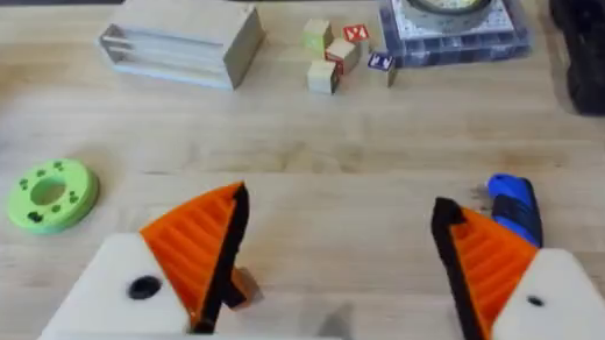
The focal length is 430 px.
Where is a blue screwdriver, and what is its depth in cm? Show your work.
Pixel: (514, 205)
Edges: (491, 214), (538, 207)
Span in the image = √((538 - 491)² + (214 - 207)²) = 48 px
Real span ≈ 4.5 cm
Distance = focal length × real span / span in the image = 430 × 4.5 / 48 = 40.3 cm
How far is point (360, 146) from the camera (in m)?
0.50
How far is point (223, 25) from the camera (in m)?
0.55
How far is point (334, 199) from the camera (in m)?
0.46
